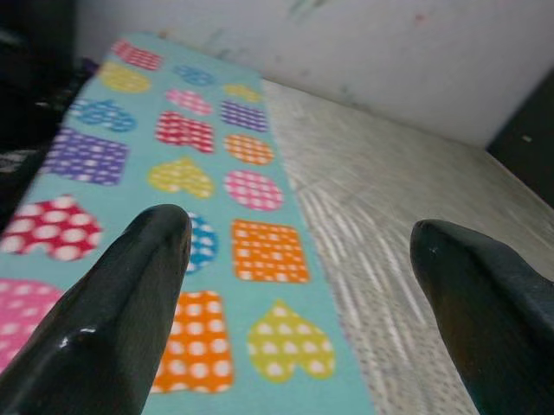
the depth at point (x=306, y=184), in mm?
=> 834
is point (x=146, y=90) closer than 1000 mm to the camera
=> Yes
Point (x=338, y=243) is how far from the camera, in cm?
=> 70.6
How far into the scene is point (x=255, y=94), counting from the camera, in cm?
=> 112.4
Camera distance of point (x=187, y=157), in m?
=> 0.730
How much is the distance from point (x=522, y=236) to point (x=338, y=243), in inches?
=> 29.4
